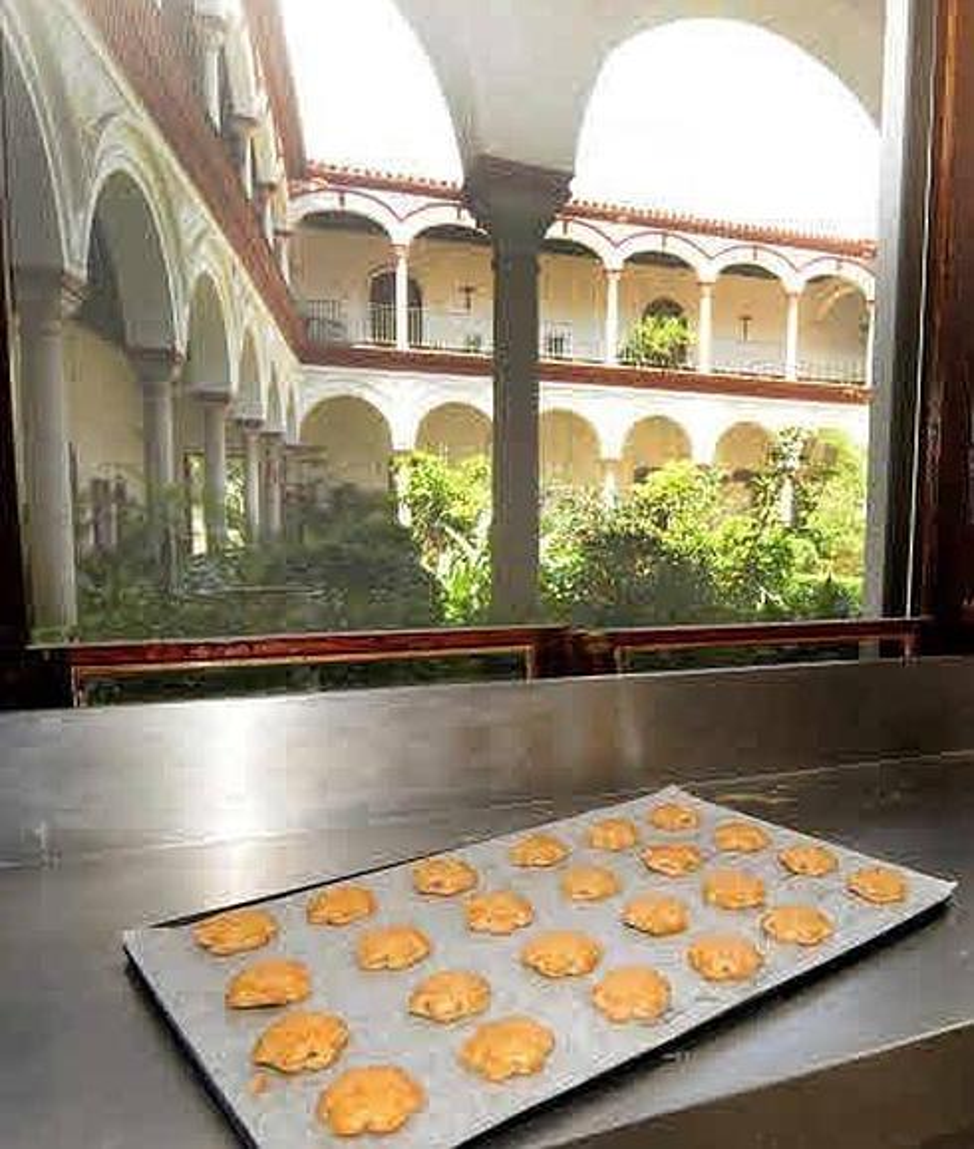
Pixel column 239, row 376 or the baking tray at column 505, row 973: which one is nearer the camera?
The baking tray at column 505, row 973.
So which is further, pixel column 911, row 704 or the golden brown cookie at column 370, row 1102?
Pixel column 911, row 704.
What's the depth to pixel column 674, row 738?
1.33 meters.
How far away does pixel column 128, row 519 sit from the point where this was shot?
1.24 meters.
Give the 3D distance separating the golden brown cookie at column 370, row 1102 and pixel column 674, row 738.
0.56 meters.
distance from pixel column 911, row 704 to the baking tray at column 505, row 973?
0.63 meters.
